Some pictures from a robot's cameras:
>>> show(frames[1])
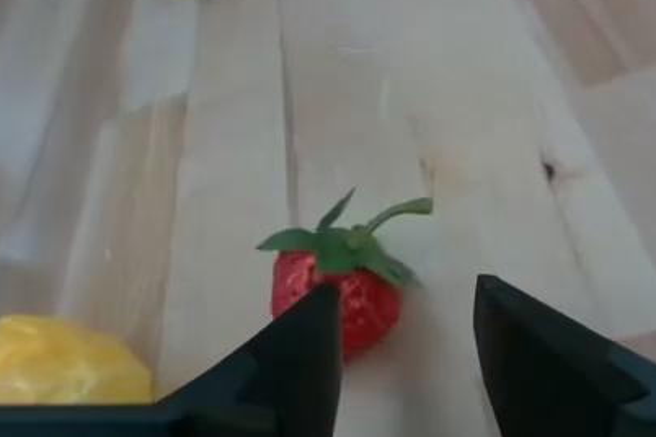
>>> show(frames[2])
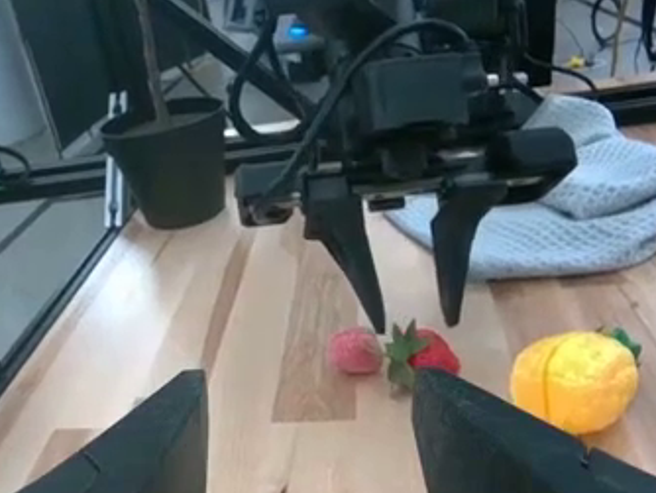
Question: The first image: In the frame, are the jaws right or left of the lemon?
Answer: Right

